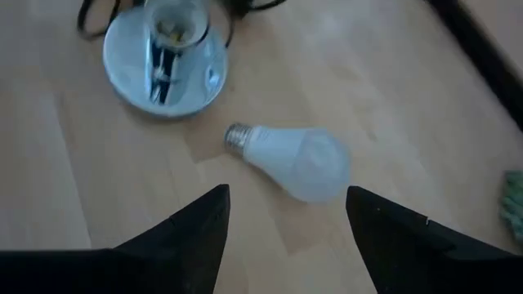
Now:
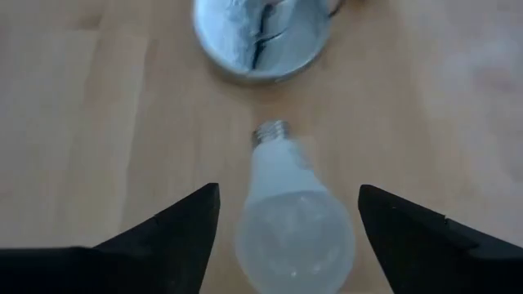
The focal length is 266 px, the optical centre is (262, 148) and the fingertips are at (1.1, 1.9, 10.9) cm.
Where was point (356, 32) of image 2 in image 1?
[248, 53]
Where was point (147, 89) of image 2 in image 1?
[73, 142]
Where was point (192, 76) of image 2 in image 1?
[116, 123]
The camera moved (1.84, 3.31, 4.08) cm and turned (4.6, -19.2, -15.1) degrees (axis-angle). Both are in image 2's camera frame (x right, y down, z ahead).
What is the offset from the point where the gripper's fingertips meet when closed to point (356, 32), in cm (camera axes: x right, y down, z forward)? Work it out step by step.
In image 1: (248, 53)
Lens distortion: small
Corrected for the turn = (248, 53) rotated by (-4.6, 19.2, 15.1) degrees = (361, 84)
Parallax in y = 84 - 32 = 52 px
Pixels from centre = 84 - 148 = -64 px
Depth = (focal length * move down - pixels from centre * move ahead) / parallax = (266 * 3.31 - (-64) * 4.08) / 52 = (880.46 - (-261.12)) / 52 = 1141.58 / 52 = 22.0 cm
Right of the camera ≈ 7.8 cm
Down from the camera ≈ -9.7 cm
Offset = (right, down, depth) - fingertips = (7.8, -9.7, 22.0) - (1.1, 1.9, 10.9) = (6.7, -11.6, 11.1) cm
Would closing now pinch that exact spot? no
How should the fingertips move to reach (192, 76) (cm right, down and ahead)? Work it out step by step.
In image 1: (116, 123)
Lens distortion: small
Corrected for the turn = (116, 123) rotated by (-4.6, 19.2, 15.1) degrees = (224, 124)
Parallax in y = 124 - 76 = 48 px
Pixels from centre = 124 - 148 = -24 px
Depth = (focal length * move down - pixels from centre * move ahead) / parallax = (266 * 3.31 - (-24) * 4.08) / 48 = (880.46 - (-97.92)) / 48 = 978.38 / 48 = 20.4 cm
Right of the camera = (x - centre x) * depth / focal length = (192 - 262) * 20.4 / 266 = -5.4 cm
Down from the camera = (y - centre y) * depth / focal length = (76 - 148) * 20.4 / 266 = -5.5 cm
Offset = (right, down, depth) - fingertips = (-5.4, -5.5, 20.4) - (1.1, 1.9, 10.9) = (-6.5, -7.4, 9.5) cm
Would closing now pinch that exact spot? no
